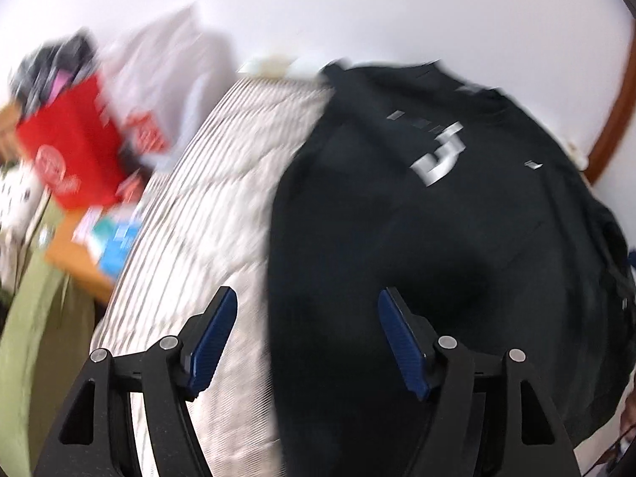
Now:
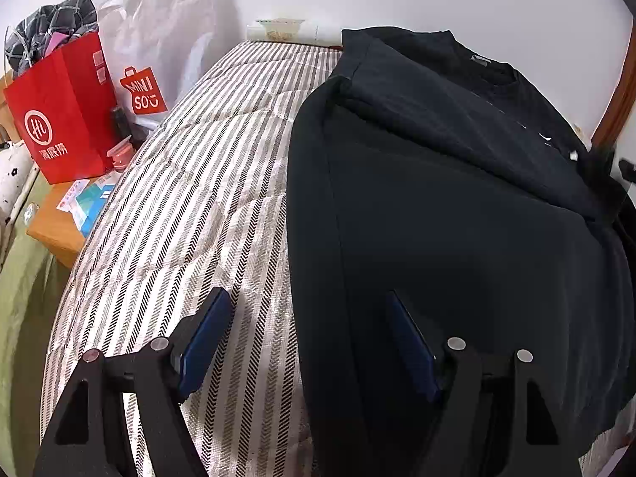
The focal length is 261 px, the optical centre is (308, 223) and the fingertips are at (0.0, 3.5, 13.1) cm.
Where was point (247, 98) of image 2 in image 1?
[239, 159]
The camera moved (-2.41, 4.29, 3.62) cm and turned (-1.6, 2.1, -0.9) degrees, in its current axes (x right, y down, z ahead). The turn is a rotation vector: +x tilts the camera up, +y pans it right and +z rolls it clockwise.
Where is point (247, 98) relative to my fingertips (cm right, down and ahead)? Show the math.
In image 1: (239, 159)
Lens distortion: too large to triangulate
Estimated depth ≈ 23.0 cm
Right of the camera ≈ -6.0 cm
Down from the camera ≈ -12.3 cm
Offset = (right, down, depth) − fingertips = (-6.0, -12.3, 23.0) − (0.0, 3.5, 13.1) = (-6.0, -15.8, 9.9) cm
Between the fingers? no
